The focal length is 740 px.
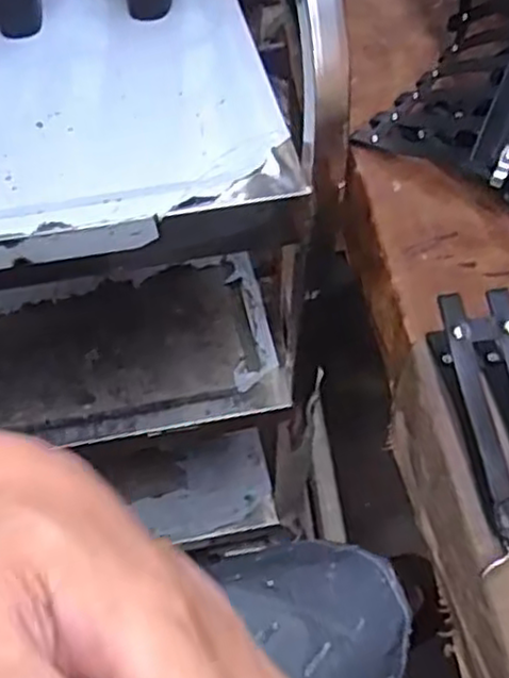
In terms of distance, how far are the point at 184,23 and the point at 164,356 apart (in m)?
0.323

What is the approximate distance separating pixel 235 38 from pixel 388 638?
0.468 m

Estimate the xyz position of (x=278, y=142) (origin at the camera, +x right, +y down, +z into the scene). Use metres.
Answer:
(0.017, -0.142, 0.522)

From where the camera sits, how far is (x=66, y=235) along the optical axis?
48.4 centimetres

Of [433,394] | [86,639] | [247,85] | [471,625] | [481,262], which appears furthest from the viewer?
[247,85]

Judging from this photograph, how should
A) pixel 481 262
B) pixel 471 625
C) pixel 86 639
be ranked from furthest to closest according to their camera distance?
pixel 481 262
pixel 471 625
pixel 86 639

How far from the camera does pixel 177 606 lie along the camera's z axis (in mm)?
176

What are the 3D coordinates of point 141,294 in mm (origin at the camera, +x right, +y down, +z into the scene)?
(-124, -50, 805)

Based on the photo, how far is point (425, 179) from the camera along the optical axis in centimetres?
55.0

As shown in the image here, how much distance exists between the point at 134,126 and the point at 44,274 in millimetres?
139

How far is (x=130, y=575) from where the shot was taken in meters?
0.180

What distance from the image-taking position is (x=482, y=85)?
544 mm

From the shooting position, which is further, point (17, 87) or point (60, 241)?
point (17, 87)

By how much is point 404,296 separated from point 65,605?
0.358m

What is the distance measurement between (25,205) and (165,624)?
1.287 ft

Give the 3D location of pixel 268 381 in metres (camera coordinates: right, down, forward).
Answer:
(0.014, 0.041, 0.733)

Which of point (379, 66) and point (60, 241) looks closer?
point (60, 241)

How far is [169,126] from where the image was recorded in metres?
0.548

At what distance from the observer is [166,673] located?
0.164 metres

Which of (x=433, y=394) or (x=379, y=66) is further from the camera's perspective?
(x=379, y=66)

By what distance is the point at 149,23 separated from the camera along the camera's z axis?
63.8 cm

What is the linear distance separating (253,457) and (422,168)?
0.529 metres

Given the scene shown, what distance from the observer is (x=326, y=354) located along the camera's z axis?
1348mm
